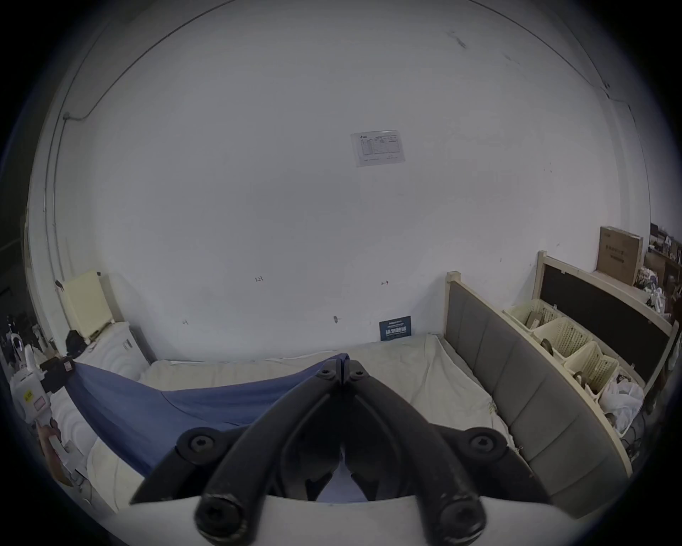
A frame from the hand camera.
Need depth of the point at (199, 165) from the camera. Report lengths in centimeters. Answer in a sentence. Looking through the camera, the point at (199, 165) is about 76.1 centimeters away.
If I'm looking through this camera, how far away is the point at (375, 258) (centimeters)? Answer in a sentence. Seen from the camera, the point at (375, 258) lies at a depth of 93.3 centimeters.
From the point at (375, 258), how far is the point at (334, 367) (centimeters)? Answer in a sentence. Measured in 3D, the distance from the point at (375, 258) to the point at (334, 367) is 85.8 centimeters.
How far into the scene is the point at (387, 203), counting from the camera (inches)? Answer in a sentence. The distance from the camera to the point at (387, 203) is 33.8 inches.
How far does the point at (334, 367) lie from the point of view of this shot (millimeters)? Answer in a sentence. In camera coordinates, the point at (334, 367) has a depth of 100 millimeters.
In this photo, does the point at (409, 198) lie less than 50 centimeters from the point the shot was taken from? Nope
